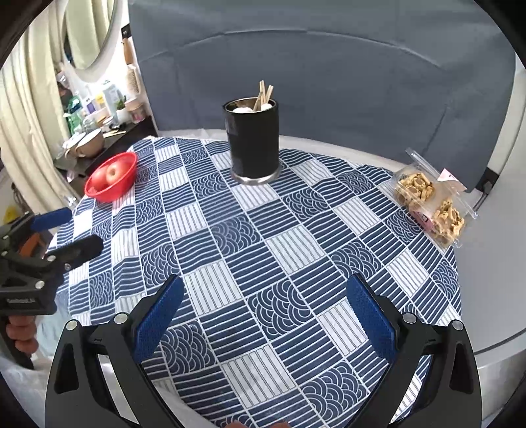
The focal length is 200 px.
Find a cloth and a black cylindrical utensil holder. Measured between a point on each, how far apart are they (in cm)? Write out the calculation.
Cloth: pixel (263, 250), depth ≈ 32.4 cm
Black cylindrical utensil holder: pixel (253, 140), depth ≈ 35.4 cm
Difference across the image ≈ 19.5 cm
Depth difference = 35.4 - 32.4 = 3.0 cm
Straight-line distance = √(difference across the image² + depth difference²) = √(19.5² + 3.0²) = 19.7 cm
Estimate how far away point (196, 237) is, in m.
0.345
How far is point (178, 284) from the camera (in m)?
0.103
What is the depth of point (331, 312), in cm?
25.2
